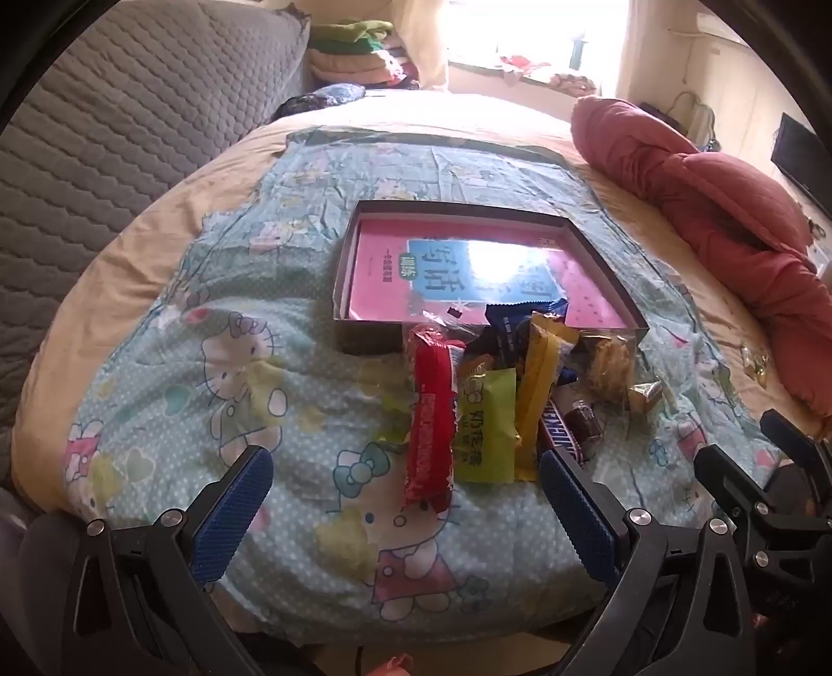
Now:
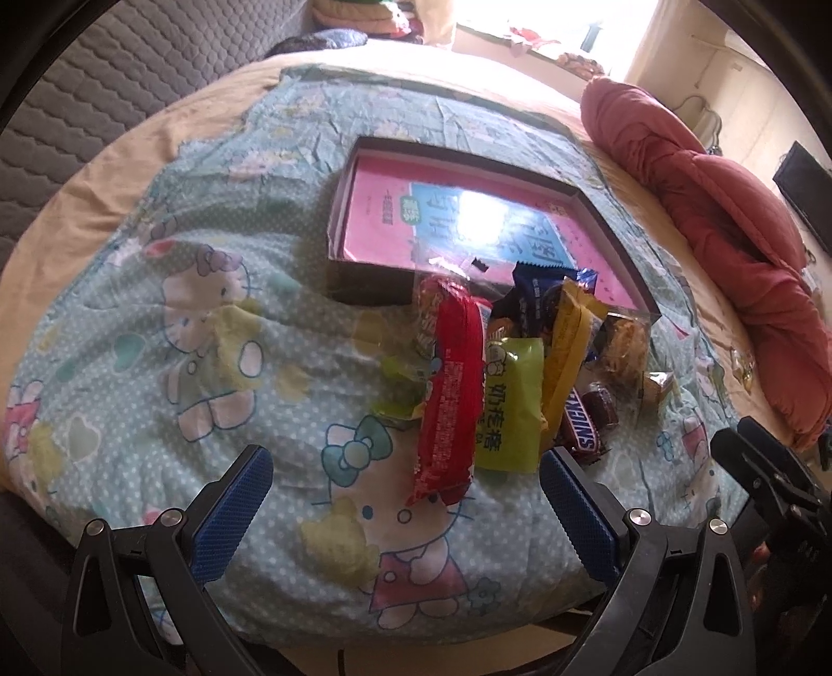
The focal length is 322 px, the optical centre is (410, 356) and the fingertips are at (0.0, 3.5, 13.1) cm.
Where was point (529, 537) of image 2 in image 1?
[512, 540]
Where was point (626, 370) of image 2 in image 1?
[610, 386]
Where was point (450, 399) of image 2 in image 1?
[427, 423]
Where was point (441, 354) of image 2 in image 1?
[418, 389]
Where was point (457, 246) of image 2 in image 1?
[449, 295]
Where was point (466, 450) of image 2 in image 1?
[442, 463]
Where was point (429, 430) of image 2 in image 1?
[413, 449]
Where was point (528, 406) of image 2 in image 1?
[502, 427]
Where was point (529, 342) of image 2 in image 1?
[502, 373]
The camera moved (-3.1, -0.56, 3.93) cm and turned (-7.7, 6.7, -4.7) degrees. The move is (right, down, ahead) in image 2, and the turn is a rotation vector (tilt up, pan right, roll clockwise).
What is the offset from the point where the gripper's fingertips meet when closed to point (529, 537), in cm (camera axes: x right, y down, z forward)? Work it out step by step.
Match in image 1: (512, 540)
Lens distortion: too large to triangulate
Estimated depth ≈ 14.6 cm
Right of the camera ≈ 6.5 cm
Down from the camera ≈ 9.8 cm
From the fingertips = (right, down, depth) − fingertips = (6.5, 9.8, 14.6) − (0.0, 3.5, 13.1) = (6.5, 6.3, 1.5) cm
Between the fingers? no
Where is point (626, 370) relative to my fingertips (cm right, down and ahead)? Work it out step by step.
Match in image 1: (610, 386)
Lens distortion: too large to triangulate
Estimated depth ≈ 20.5 cm
Right of the camera ≈ 16.6 cm
Down from the camera ≈ 1.1 cm
From the fingertips = (right, down, depth) − fingertips = (16.6, 1.1, 20.5) − (0.0, 3.5, 13.1) = (16.6, -2.4, 7.4) cm
Between the fingers? no
